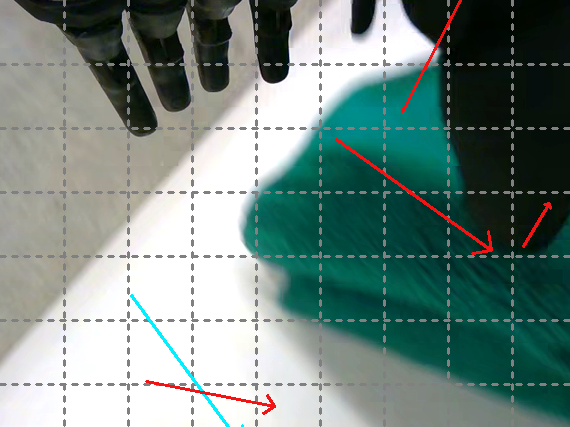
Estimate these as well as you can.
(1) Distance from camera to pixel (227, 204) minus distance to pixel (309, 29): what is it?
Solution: Approximately -34.1 cm
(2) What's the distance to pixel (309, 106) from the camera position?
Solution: Approximately 42.9 cm
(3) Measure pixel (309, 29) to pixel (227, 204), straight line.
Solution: Approximately 51.0 cm
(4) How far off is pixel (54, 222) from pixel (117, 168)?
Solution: Approximately 13.1 cm
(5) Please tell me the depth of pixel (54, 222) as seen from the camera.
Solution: Approximately 57.8 cm
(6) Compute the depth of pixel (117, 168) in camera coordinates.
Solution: Approximately 61.1 cm
